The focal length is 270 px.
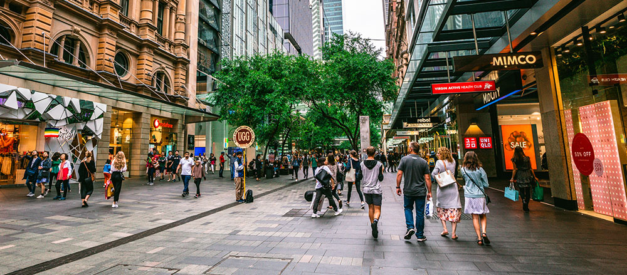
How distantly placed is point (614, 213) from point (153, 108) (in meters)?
24.1

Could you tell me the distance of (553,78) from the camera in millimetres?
7500

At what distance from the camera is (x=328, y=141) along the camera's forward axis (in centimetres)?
4525

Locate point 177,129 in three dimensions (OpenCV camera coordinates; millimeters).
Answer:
(-11841, -656, 23234)

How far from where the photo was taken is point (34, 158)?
10.8 metres

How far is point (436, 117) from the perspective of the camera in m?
15.9

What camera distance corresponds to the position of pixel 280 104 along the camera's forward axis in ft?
55.7

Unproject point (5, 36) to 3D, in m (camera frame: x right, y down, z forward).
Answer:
(-15.11, -4.99, 13.09)

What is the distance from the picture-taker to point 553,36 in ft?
22.2

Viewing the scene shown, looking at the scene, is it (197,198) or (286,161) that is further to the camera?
(286,161)

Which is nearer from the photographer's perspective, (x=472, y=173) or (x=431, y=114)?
(x=472, y=173)

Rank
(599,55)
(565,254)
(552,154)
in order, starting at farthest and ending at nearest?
(552,154)
(599,55)
(565,254)

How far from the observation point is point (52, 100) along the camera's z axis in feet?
45.6

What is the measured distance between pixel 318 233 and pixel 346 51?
15.2 metres

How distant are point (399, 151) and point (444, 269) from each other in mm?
54801

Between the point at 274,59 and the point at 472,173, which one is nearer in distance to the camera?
the point at 472,173

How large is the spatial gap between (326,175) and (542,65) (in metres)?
6.11

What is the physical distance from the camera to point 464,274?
3.45 m

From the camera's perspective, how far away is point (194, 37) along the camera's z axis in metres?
26.0

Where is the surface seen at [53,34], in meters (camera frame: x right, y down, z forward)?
(-14.25, -5.64, 14.60)

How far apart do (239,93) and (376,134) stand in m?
34.0

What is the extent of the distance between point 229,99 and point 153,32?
28.4 feet

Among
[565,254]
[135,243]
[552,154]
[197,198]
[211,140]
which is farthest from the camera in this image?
[211,140]
